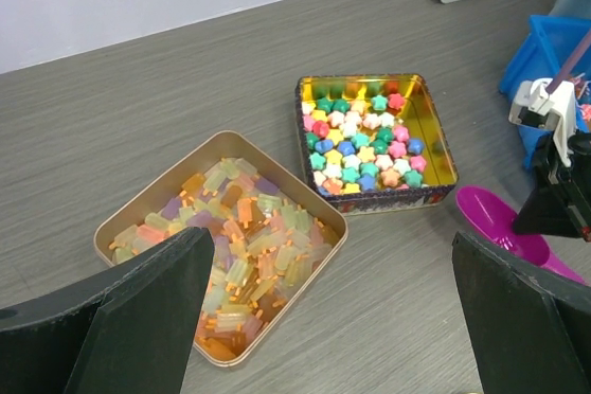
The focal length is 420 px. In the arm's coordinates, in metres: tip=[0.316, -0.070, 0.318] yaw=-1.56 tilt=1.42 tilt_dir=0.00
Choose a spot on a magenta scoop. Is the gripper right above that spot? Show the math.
Magenta scoop: pixel (485, 211)
Going straight down, the gripper lands at: (295, 362)
Gap right in the image ≈ 0.211 m
Gap up in the image ≈ 0.162 m
Image right, in the arm's axes = (cos(yaw), sin(yaw)) = (cos(-1.56), sin(-1.56)) = (0.011, -1.000)
Image up, in the arm's axes = (-sin(yaw), cos(yaw)) = (1.000, 0.011)
Move = gap right × image right + gap up × image up = 0.211 × (0.011, -1.000) + 0.162 × (1.000, 0.011) = (0.164, -0.209) m
Goal = tip + move = (0.316, -0.070) + (0.164, -0.209) = (0.480, -0.279) m
Length of the move = √(0.164² + (-0.209)²) = 0.266 m
Lined up (within 0.02 m)? 0.266 ≥ 0.02, so no
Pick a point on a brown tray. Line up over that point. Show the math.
Brown tray: pixel (227, 144)
Going straight down, the gripper lands at: (295, 362)
Gap right in the image ≈ -0.091 m
Gap up in the image ≈ 0.222 m
Image right, in the arm's axes = (cos(yaw), sin(yaw)) = (cos(-1.56), sin(-1.56)) = (0.011, -1.000)
Image up, in the arm's axes = (-sin(yaw), cos(yaw)) = (1.000, 0.011)
Move = gap right × image right + gap up × image up = -0.091 × (0.011, -1.000) + 0.222 × (1.000, 0.011) = (0.221, 0.093) m
Goal = tip + move = (0.316, -0.070) + (0.221, 0.093) = (0.537, 0.023) m
Length of the move = √(0.221² + 0.093²) = 0.240 m
Already lined up (within 0.02 m)? 0.240 ≥ 0.02, so no
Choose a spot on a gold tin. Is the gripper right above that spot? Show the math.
Gold tin: pixel (419, 115)
Going straight down, the gripper lands at: (295, 362)
Gap right in the image ≈ 0.147 m
Gap up in the image ≈ 0.302 m
Image right, in the arm's axes = (cos(yaw), sin(yaw)) = (cos(-1.56), sin(-1.56)) = (0.011, -1.000)
Image up, in the arm's axes = (-sin(yaw), cos(yaw)) = (1.000, 0.011)
Move = gap right × image right + gap up × image up = 0.147 × (0.011, -1.000) + 0.302 × (1.000, 0.011) = (0.304, -0.144) m
Goal = tip + move = (0.316, -0.070) + (0.304, -0.144) = (0.620, -0.214) m
Length of the move = √(0.304² + (-0.144)²) = 0.336 m
Lined up (within 0.02 m)? 0.336 ≥ 0.02, so no
